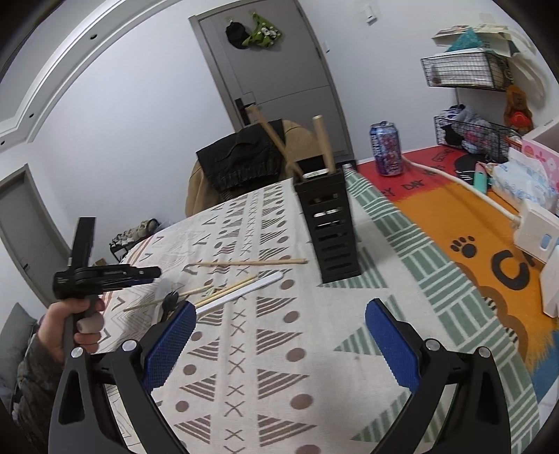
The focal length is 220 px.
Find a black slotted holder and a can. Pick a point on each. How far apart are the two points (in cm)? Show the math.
Black slotted holder: pixel (323, 196), depth ≈ 18.0 cm
Can: pixel (385, 139), depth ≈ 36.0 cm
Offset across the image ≈ 24.0 cm
Depth offset = 36.0 - 18.0 = 18.0 cm
Straight-line distance = √(offset across the image² + depth offset²) = √(24.0² + 18.0²) = 30.0 cm
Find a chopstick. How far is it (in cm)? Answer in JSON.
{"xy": [195, 290], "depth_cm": 30.1}
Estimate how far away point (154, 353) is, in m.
0.064
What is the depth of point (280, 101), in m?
1.437
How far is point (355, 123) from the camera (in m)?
1.381
